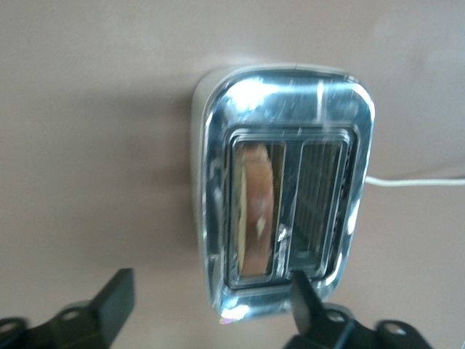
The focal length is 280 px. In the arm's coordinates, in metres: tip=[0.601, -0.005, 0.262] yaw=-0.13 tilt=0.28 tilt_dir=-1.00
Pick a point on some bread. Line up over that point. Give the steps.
Bread: at (253, 211)
Where the gripper would land: (202, 210)
Gap right in the picture: about 0.034 m
Gap up in the picture: about 0.021 m
Picture right, in the arm's axes = (cos(yaw), sin(yaw)) = (cos(-0.13), sin(-0.13)) = (0.992, -0.130)
Picture up, in the arm's axes = (-sin(yaw), cos(yaw)) = (0.130, 0.992)
Move = gap right * picture right + gap up * picture up = 0.034 * (0.992, -0.130) + 0.021 * (0.130, 0.992) = (0.036, 0.016) m
Target = tip + move = (0.601, -0.005) + (0.036, 0.016) = (0.637, 0.011) m
Distance to move = sqrt(0.036^2 + 0.016^2) = 0.039 m
Lined up to begin with (within 0.02 m)? 0.039 >= 0.02, so no
